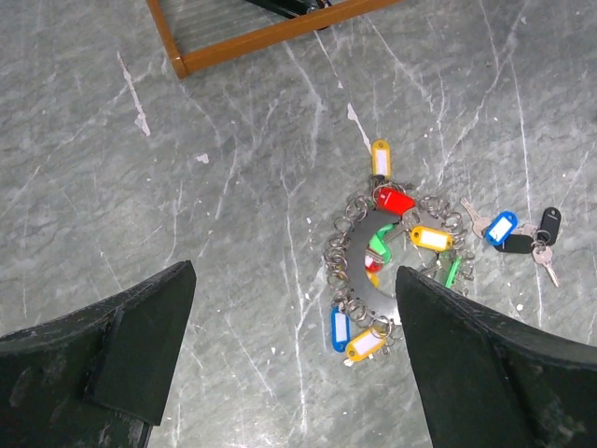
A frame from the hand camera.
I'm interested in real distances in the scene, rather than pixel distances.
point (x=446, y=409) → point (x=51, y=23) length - 52 centimeters
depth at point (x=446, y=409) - 11 centimeters
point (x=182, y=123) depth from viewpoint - 41 centimeters
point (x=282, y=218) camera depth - 41 centimeters
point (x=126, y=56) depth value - 41 centimeters
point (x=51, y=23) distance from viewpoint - 41 centimeters
